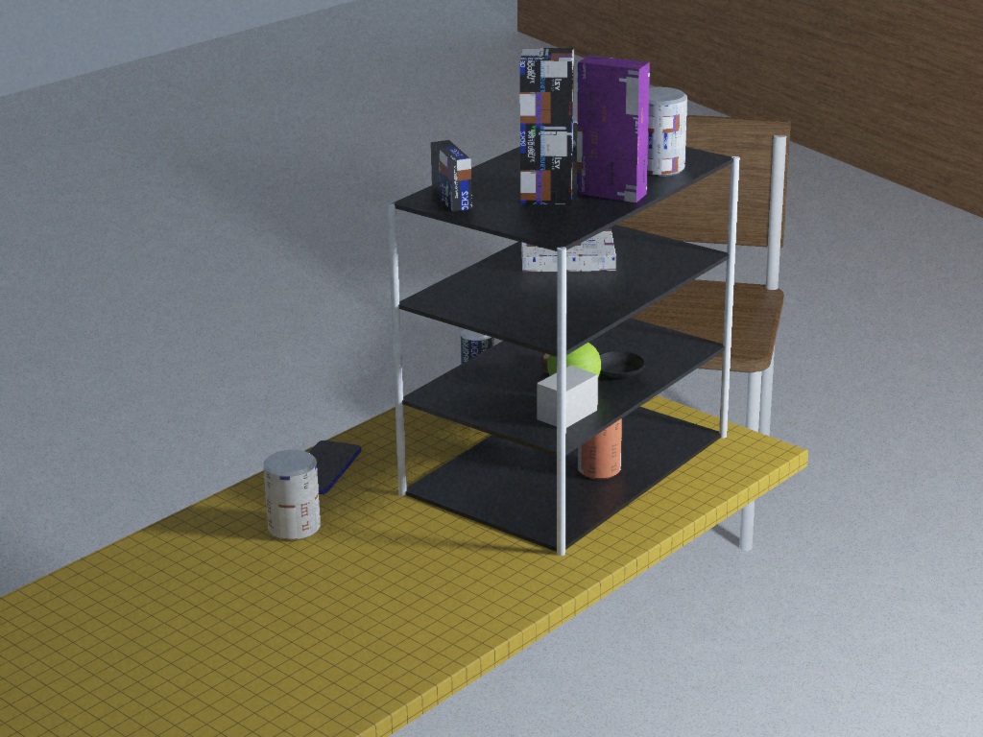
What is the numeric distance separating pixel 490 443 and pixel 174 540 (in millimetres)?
518

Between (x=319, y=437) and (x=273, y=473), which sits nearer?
(x=273, y=473)

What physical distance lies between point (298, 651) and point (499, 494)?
1.523 feet

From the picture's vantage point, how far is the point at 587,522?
2.632 m

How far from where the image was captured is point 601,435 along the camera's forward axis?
2705 mm

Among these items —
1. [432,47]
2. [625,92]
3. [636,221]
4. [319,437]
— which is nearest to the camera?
[625,92]

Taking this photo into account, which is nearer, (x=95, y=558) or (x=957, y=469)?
(x=95, y=558)

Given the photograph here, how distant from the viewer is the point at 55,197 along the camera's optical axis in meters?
6.153

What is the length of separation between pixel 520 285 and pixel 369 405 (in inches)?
83.68

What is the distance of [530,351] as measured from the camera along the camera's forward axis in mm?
2798

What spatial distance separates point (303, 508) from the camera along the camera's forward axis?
2.588 m

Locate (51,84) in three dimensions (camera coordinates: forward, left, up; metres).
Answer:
(7.311, 1.728, 1.114)

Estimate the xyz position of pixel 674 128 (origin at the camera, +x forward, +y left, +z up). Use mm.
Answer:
(2582, -254, 334)

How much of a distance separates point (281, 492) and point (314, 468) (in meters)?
0.056

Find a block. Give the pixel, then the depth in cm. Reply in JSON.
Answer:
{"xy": [575, 396], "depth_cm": 256.8}

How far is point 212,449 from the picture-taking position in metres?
4.528

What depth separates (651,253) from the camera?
9.019 feet

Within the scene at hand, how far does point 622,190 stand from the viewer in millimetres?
2520
